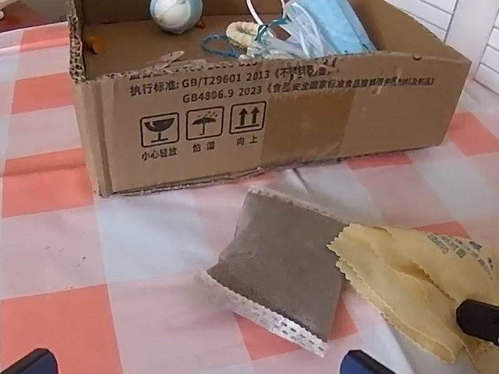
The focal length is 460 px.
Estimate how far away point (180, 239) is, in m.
0.24
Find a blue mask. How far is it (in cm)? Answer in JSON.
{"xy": [329, 16], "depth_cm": 29.2}
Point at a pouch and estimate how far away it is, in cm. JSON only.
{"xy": [281, 266], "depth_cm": 20.8}
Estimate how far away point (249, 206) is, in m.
0.24
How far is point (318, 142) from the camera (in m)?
0.26
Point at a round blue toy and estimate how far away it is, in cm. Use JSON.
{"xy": [176, 9], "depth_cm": 35.3}
